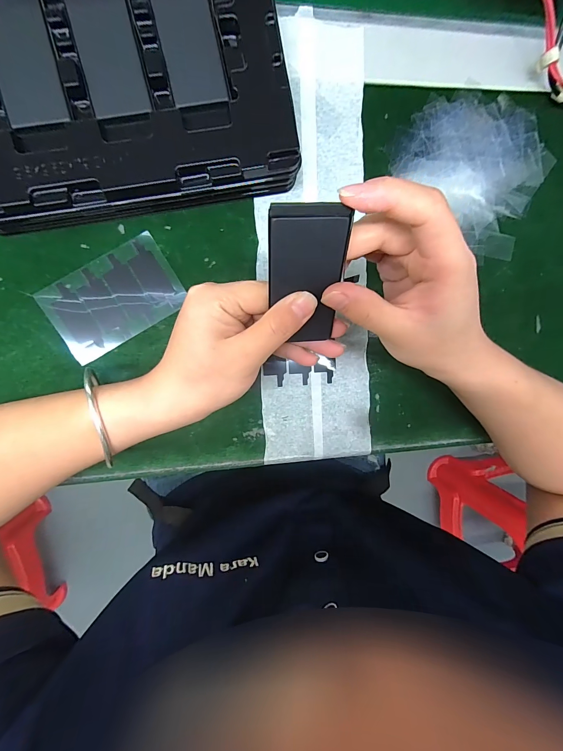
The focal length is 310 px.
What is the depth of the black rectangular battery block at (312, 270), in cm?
16.5
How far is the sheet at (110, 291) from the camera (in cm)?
23.6
